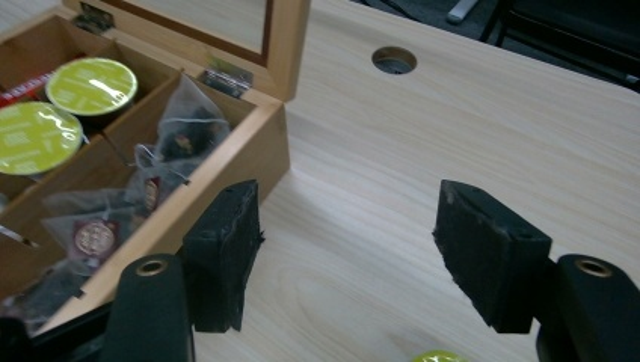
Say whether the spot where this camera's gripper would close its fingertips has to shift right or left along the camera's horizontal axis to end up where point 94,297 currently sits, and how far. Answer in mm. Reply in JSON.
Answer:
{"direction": "left", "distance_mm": 110}

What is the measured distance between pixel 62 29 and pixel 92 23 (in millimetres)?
35

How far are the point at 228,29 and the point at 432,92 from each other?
0.245 m

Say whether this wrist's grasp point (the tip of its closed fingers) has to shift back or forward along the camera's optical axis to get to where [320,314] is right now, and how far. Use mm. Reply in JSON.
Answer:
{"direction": "forward", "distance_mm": 102}

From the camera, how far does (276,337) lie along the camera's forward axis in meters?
0.207

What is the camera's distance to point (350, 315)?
214 mm

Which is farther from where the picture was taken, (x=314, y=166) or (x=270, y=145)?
(x=314, y=166)

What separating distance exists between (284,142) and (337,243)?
8.5 cm

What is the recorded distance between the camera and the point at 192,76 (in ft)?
0.750

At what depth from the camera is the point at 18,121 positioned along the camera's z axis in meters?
0.204

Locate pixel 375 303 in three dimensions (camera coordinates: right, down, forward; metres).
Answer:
(0.037, 0.082, 0.219)

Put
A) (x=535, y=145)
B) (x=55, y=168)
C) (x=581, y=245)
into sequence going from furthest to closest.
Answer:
1. (x=535, y=145)
2. (x=581, y=245)
3. (x=55, y=168)

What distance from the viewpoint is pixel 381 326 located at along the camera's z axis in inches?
8.30

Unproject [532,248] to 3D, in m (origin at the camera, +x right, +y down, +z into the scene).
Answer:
(0.042, 0.013, 0.064)

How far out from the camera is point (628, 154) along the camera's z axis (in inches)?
11.50

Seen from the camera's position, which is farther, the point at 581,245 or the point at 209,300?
the point at 581,245

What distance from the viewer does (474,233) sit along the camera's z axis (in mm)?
76

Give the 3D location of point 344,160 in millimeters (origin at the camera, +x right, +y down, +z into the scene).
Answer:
(22, -17, 284)

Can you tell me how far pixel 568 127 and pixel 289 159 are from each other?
10.48 inches

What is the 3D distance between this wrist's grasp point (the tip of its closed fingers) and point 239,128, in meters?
0.114

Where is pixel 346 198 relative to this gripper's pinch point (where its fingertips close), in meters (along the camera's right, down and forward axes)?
(0.013, 0.008, 0.151)

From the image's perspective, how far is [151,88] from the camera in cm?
26.0

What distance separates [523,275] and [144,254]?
0.157m

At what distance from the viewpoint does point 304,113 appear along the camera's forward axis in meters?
0.314

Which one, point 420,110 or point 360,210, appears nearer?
point 360,210

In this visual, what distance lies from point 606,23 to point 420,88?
0.780 m

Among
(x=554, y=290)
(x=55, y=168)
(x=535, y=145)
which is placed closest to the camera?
(x=554, y=290)
